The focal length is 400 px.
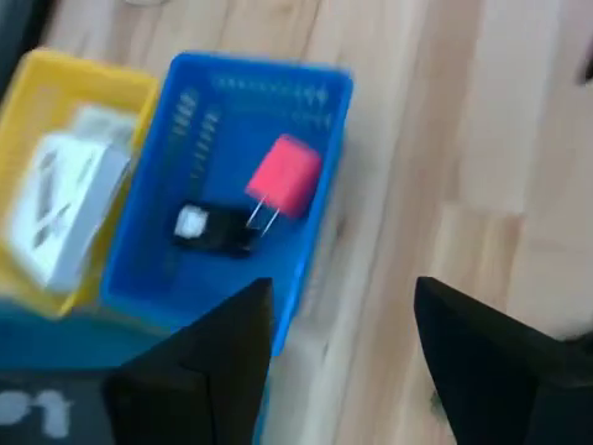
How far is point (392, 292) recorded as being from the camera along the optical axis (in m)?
0.24

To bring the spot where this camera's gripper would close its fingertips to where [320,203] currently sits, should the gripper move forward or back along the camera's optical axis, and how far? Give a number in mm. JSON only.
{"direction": "forward", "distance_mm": 94}

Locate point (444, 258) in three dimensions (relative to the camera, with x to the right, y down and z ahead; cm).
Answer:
(8.6, 2.1, 23.1)

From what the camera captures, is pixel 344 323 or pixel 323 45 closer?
pixel 344 323

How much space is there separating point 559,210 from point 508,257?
0.125 ft

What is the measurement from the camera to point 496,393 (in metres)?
0.07

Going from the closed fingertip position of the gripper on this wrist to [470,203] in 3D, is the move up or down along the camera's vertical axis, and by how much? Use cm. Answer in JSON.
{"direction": "up", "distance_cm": 3.1}

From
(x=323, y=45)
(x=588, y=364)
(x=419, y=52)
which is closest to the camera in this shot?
(x=588, y=364)

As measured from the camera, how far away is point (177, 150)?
24.9 centimetres

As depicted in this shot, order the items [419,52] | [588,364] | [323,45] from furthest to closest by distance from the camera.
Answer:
1. [323,45]
2. [419,52]
3. [588,364]

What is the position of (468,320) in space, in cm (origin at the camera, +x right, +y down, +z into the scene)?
(3.4, 1.9, 7.7)

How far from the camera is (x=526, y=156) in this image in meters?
0.23

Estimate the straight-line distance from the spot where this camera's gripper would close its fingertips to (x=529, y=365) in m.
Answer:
0.05

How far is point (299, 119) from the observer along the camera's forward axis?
0.25 metres

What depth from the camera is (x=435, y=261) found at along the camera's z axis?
0.760 ft

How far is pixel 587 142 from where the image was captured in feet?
0.72

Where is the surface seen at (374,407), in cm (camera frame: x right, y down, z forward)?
(4.5, 10.7, 22.7)

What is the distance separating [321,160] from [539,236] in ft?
0.42

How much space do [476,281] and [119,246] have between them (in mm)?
202

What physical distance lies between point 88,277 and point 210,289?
0.07 metres

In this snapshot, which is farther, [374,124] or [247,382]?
[374,124]

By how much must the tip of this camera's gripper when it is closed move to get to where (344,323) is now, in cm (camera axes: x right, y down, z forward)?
(1.5, 4.1, 13.2)

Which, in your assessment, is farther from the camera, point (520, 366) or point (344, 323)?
point (344, 323)

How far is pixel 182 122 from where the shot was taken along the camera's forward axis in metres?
0.25

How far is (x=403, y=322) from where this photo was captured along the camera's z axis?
23.1cm

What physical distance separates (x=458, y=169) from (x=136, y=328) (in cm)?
23.4

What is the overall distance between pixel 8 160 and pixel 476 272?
0.32 m
